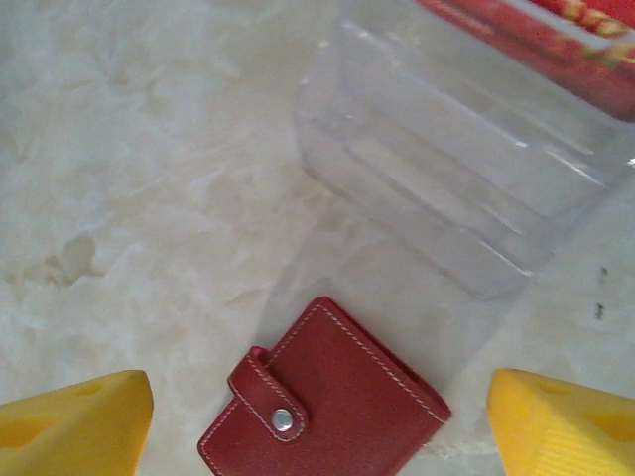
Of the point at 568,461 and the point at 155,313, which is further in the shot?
the point at 155,313

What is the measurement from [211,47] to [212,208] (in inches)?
3.38

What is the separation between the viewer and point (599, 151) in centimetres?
15.5

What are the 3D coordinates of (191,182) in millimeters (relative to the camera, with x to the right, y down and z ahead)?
(-67, -32, 208)

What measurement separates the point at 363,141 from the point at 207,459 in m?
0.17

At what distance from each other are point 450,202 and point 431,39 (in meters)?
0.07

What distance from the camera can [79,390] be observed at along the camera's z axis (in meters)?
0.08

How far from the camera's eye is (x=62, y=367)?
0.23 m

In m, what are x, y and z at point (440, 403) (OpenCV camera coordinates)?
(0.051, 0.068, 0.163)

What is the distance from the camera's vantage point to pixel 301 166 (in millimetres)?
191

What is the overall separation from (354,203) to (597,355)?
4.64 inches

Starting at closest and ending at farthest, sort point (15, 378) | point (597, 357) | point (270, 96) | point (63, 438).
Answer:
1. point (63, 438)
2. point (597, 357)
3. point (270, 96)
4. point (15, 378)

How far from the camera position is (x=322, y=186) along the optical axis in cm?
18.8

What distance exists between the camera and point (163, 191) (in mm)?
213

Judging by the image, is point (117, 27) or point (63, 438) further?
point (117, 27)

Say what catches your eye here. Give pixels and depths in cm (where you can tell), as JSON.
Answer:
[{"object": "clear plastic tray", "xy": [446, 188]}, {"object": "card holder", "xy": [332, 402], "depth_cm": 17.4}]

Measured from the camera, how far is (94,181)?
0.23 metres

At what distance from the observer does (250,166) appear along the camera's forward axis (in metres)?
0.20
